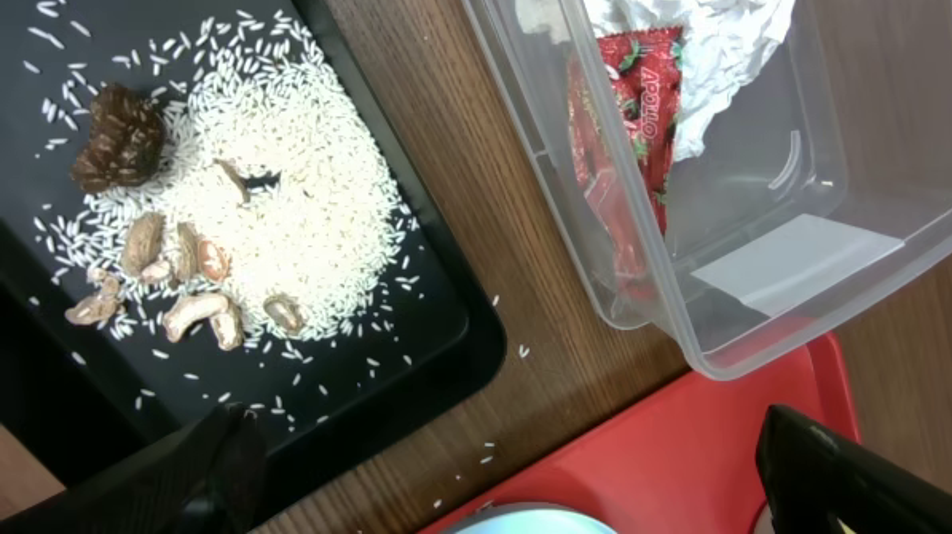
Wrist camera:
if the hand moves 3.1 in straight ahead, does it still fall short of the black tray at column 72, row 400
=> Yep.
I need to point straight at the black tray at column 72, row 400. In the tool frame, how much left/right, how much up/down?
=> Left 7.8 in; down 3.6 in.
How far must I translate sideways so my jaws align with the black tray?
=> Left 7.8 in.
